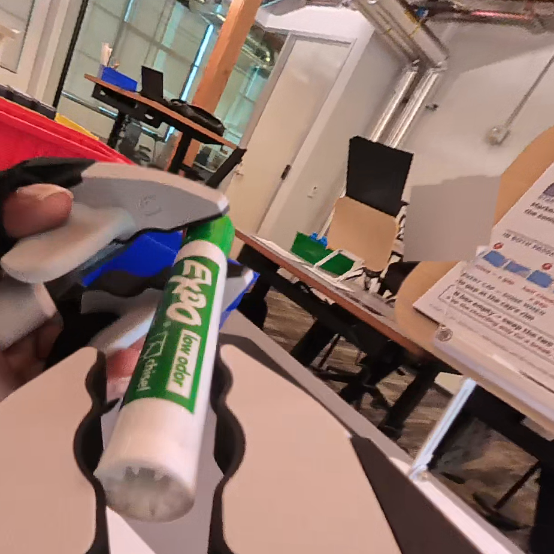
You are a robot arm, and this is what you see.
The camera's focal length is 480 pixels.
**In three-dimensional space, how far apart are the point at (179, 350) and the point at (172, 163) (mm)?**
3594 millimeters

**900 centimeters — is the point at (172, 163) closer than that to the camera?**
Yes

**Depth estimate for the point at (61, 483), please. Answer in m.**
0.071 meters

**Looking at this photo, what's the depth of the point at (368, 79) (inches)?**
223.5 inches

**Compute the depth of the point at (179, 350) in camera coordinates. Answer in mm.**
108 millimeters

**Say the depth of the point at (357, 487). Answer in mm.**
82 millimeters

